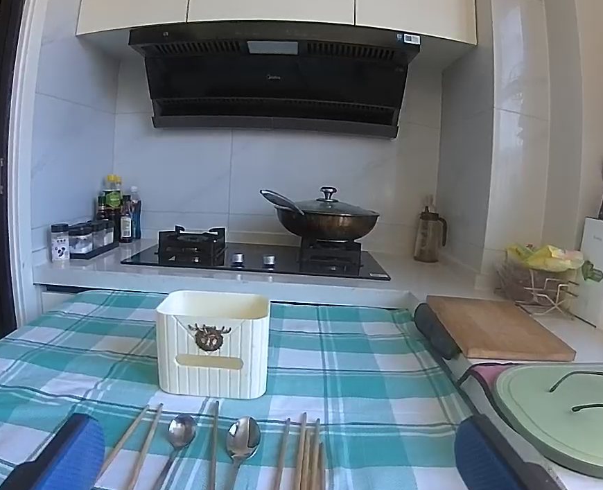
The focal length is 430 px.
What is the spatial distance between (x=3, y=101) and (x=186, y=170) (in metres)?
0.766

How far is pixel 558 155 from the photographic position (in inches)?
39.56

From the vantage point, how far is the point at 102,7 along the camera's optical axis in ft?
3.623

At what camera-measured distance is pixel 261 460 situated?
0.439 metres

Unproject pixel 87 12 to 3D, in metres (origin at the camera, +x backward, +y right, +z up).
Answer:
(-1.105, -0.669, 0.775)

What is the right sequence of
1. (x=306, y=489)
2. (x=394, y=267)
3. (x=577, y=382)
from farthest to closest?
1. (x=394, y=267)
2. (x=577, y=382)
3. (x=306, y=489)

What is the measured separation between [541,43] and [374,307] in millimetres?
922

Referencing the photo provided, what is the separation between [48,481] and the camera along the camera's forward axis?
0.236ft

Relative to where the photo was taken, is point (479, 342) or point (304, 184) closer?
point (479, 342)

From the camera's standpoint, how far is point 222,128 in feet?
5.040

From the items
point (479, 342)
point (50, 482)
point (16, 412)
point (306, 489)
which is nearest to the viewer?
point (50, 482)

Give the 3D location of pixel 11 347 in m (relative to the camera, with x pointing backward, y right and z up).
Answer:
(-0.638, -0.536, -0.178)

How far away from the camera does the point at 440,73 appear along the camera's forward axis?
58.84 inches

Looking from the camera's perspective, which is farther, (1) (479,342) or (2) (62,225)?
(2) (62,225)

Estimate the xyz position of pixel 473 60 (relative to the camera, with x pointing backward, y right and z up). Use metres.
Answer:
(-1.164, 0.536, 0.583)

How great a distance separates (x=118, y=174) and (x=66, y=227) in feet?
1.678

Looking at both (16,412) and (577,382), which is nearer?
(16,412)

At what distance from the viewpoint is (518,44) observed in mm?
1012

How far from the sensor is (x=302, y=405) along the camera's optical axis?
572 mm

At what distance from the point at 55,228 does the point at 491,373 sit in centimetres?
112.2

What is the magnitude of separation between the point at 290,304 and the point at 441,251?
686 mm

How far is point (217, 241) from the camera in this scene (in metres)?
1.327

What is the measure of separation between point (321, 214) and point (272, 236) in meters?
0.446
